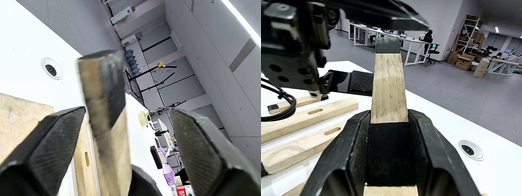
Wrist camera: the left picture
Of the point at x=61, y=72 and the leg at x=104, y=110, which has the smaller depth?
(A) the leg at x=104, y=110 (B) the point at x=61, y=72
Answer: (A) the leg at x=104, y=110
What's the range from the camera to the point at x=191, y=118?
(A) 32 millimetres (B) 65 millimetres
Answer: (B) 65 millimetres
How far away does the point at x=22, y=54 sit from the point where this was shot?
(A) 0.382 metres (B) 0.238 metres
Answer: (B) 0.238 metres
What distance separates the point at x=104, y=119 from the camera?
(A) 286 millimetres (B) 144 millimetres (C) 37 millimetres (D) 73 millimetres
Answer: (D) 73 millimetres
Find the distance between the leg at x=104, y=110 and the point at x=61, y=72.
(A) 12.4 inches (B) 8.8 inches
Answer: (A) 12.4 inches
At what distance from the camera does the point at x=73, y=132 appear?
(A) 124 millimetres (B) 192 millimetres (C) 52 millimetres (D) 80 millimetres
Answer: (D) 80 millimetres
